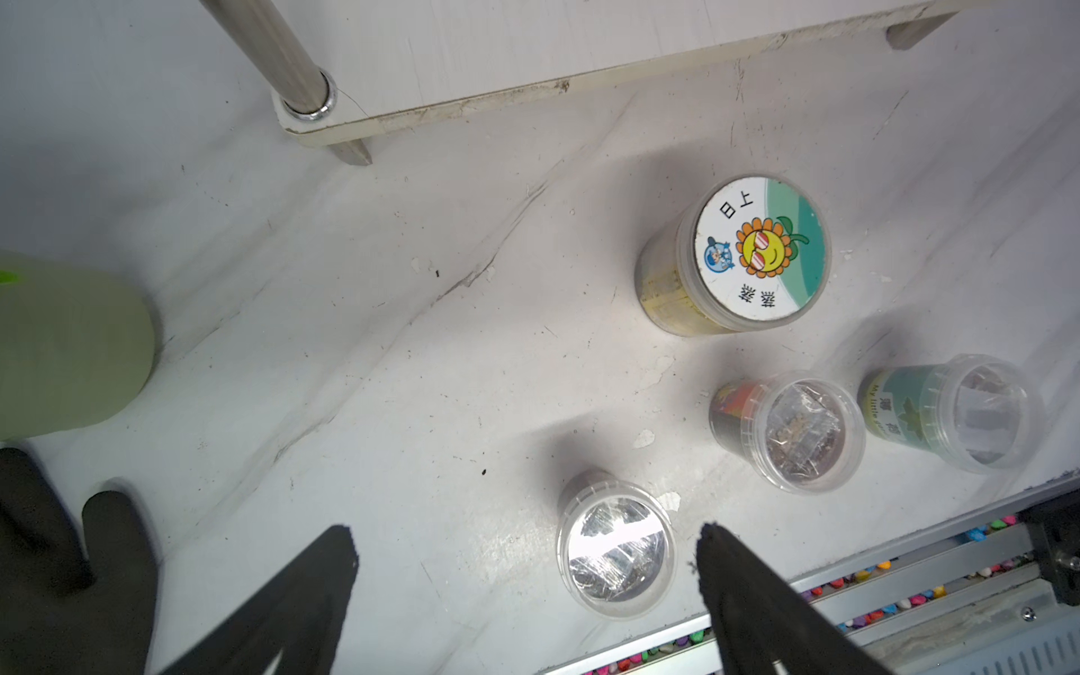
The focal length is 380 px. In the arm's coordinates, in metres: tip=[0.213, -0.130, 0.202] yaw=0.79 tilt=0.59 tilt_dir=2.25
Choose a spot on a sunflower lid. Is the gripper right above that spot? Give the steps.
Sunflower lid: at (759, 235)
Where the gripper would land: (513, 437)
Error right in the image: about 0.133 m
Error up in the image: about 0.113 m
Image right, in the arm's axes = (cos(yaw), sin(yaw)) = (cos(0.79), sin(0.79)) = (0.704, 0.710)
Image up, in the arm's axes = (-sin(yaw), cos(yaw)) = (-0.710, 0.704)
Move = error right * image right + error up * image up = 0.133 * (0.704, 0.710) + 0.113 * (-0.710, 0.704) = (0.013, 0.174) m
Goal = tip + move = (0.213, -0.130) + (0.013, 0.174) = (0.226, 0.044) m
Distance to move = sqrt(0.013^2 + 0.174^2) = 0.174 m
Lined up (within 0.02 m)? 0.174 >= 0.02, so no
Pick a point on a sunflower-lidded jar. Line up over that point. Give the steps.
Sunflower-lidded jar: at (733, 270)
Where the gripper would land: (513, 437)
Error right in the image: about 0.117 m
Error up in the image: about 0.094 m
Image right, in the arm's axes = (cos(yaw), sin(yaw)) = (cos(0.79), sin(0.79)) = (0.704, 0.710)
Image up, in the arm's axes = (-sin(yaw), cos(yaw)) = (-0.710, 0.704)
Move = error right * image right + error up * image up = 0.117 * (0.704, 0.710) + 0.094 * (-0.710, 0.704) = (0.016, 0.149) m
Goal = tip + move = (0.213, -0.130) + (0.016, 0.149) = (0.229, 0.019) m
Distance to move = sqrt(0.016^2 + 0.149^2) = 0.150 m
Lined up before moving (within 0.02 m)? 0.150 >= 0.02, so no
